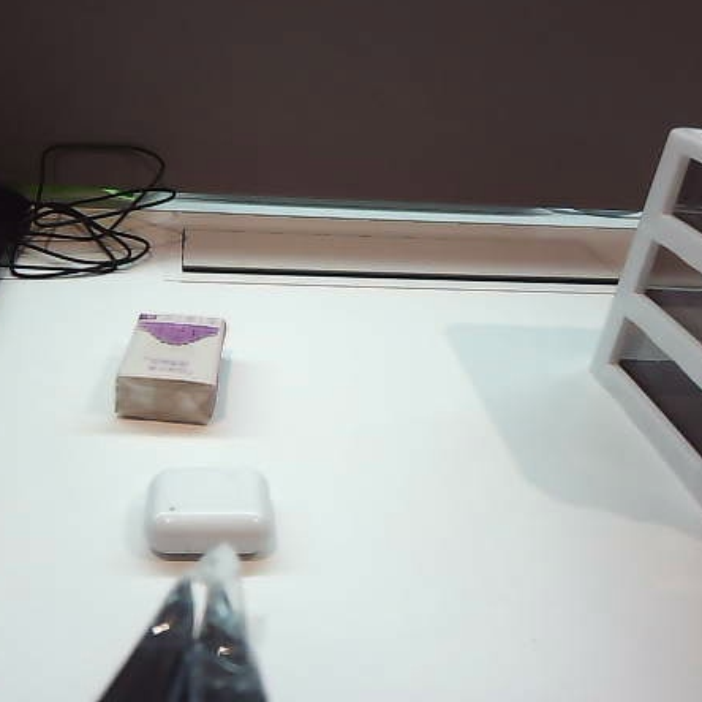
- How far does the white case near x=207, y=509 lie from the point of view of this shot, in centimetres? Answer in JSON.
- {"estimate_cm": 31.4}
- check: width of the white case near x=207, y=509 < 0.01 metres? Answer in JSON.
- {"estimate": false}
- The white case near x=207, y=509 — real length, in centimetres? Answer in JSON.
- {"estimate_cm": 5.5}
